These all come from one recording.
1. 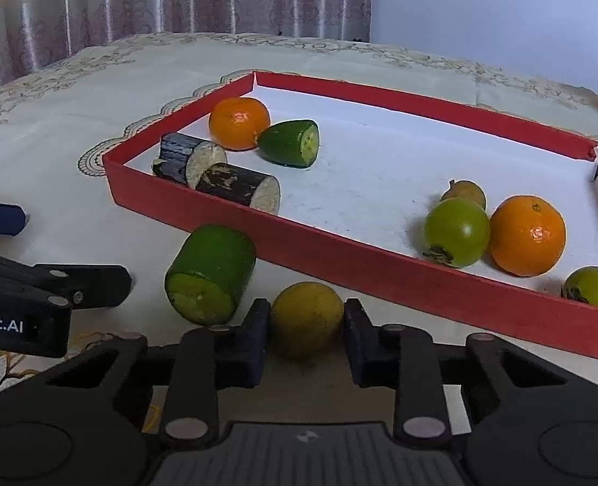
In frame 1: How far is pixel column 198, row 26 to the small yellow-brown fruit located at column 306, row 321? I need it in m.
I'd say 1.035 meters.
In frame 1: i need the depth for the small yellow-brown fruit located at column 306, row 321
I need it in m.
I'd estimate 0.129 meters.
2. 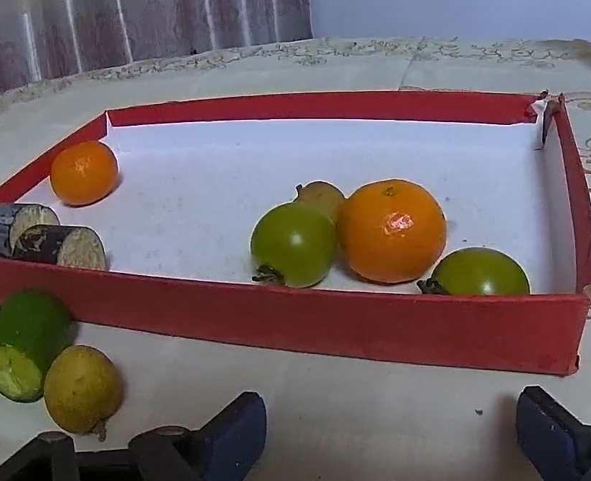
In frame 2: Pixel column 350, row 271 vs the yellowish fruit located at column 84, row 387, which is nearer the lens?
Looks like the yellowish fruit located at column 84, row 387.
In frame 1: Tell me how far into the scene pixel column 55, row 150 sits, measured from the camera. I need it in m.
Roughly 0.302 meters.
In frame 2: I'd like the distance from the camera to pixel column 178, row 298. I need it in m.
0.188 meters from the camera.
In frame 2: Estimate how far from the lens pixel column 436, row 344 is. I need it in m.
The depth is 0.166 meters.
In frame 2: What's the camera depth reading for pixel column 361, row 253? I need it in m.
Depth: 0.205 meters.
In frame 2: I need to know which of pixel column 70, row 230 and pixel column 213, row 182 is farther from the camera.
Pixel column 213, row 182 lies farther out.
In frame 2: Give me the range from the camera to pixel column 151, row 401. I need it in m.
Around 0.180 meters.
